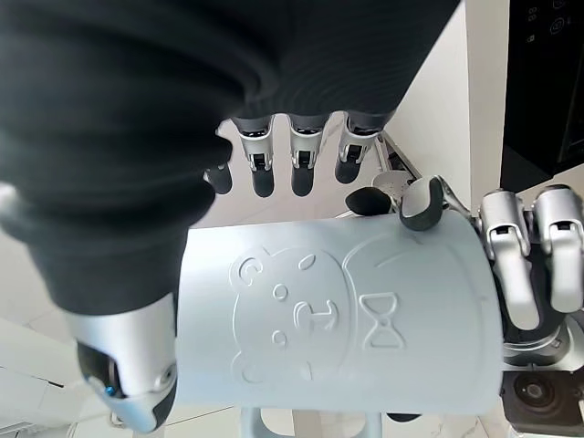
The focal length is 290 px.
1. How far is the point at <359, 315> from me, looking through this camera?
roughly 11.4cm
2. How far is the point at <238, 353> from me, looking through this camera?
roughly 12.3cm
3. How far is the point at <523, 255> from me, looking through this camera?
roughly 13.7cm
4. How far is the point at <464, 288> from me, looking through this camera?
roughly 11.4cm
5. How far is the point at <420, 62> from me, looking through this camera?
roughly 7.6cm
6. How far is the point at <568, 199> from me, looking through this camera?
roughly 13.9cm
